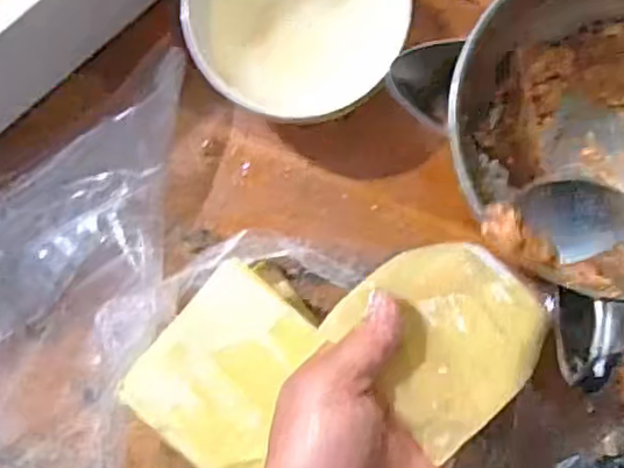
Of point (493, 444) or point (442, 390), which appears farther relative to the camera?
point (493, 444)

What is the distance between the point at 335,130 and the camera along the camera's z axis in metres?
0.416

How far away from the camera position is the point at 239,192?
41.7cm

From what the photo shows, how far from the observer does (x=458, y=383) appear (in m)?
0.301

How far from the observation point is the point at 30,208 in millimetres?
385

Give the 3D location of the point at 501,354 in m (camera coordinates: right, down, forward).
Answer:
(0.084, 0.054, 0.303)

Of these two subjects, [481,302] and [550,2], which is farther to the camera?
[550,2]

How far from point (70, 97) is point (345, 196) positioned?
0.565 ft

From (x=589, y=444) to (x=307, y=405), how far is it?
0.607ft

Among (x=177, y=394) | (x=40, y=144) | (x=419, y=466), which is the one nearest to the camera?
(x=419, y=466)

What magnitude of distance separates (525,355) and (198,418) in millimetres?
159

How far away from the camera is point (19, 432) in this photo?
1.349 ft

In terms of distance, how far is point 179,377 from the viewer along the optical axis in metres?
0.346

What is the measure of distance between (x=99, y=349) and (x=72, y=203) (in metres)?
0.084

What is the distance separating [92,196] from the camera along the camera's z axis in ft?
1.278

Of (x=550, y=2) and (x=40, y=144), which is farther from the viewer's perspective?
(x=40, y=144)

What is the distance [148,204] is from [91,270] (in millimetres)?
47

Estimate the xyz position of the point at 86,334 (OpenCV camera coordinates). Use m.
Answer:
(-0.125, 0.056, 0.409)

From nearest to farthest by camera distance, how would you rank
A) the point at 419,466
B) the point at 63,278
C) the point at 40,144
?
1. the point at 419,466
2. the point at 63,278
3. the point at 40,144

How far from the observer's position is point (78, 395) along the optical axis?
1.346 ft

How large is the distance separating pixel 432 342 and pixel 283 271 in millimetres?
120

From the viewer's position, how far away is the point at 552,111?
1.278 ft

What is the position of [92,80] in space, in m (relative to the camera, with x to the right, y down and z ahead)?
(-0.128, -0.090, 0.426)
